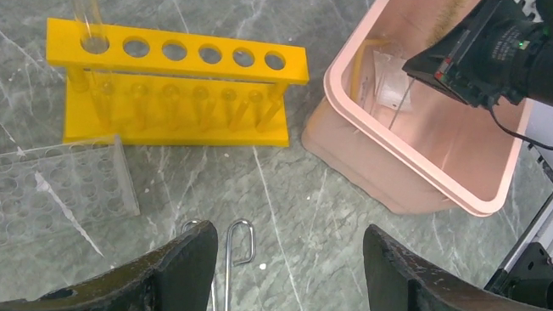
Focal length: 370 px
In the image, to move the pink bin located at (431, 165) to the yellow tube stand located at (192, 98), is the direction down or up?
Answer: Up.
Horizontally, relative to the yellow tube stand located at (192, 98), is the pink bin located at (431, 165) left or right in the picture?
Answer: Right.
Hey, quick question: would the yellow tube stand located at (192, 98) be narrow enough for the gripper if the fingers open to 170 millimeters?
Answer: Yes.
